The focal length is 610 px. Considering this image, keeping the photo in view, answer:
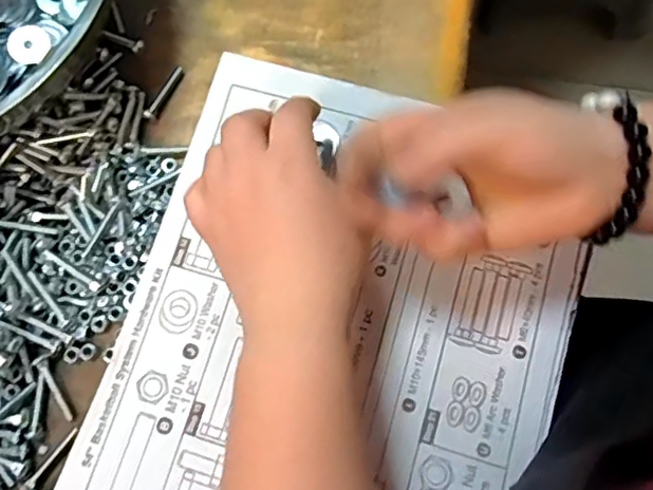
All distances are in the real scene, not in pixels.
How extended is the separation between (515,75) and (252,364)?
108.0cm

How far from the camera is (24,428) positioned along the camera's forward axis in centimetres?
38.2

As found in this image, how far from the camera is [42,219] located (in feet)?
1.301

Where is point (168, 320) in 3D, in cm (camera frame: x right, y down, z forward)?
(-9.1, 4.3, 36.2)

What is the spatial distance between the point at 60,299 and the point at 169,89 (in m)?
0.154

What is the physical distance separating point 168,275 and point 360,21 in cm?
21.6

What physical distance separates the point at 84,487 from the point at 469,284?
0.237 meters

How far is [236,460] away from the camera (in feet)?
0.849

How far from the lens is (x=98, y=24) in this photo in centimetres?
41.6

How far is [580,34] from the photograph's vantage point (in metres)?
1.140

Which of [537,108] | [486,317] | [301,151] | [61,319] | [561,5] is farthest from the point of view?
[561,5]

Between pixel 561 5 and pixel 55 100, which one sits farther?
pixel 561 5

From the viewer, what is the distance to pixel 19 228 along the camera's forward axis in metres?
0.392

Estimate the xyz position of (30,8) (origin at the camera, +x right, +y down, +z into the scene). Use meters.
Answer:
(-0.198, -0.158, 0.401)

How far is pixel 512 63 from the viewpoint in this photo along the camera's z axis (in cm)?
117.8

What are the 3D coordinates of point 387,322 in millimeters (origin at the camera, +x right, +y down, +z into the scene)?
(35, 43, 350)

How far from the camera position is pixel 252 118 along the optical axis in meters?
0.301

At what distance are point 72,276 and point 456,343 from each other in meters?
0.241

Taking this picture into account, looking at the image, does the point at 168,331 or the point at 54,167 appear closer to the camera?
the point at 168,331

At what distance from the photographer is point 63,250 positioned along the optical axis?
0.396 meters

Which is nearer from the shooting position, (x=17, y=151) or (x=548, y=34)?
(x=17, y=151)

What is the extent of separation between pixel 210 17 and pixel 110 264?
7.36 inches

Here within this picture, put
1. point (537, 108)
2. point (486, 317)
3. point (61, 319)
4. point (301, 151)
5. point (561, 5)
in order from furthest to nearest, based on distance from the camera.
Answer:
point (561, 5)
point (61, 319)
point (486, 317)
point (301, 151)
point (537, 108)
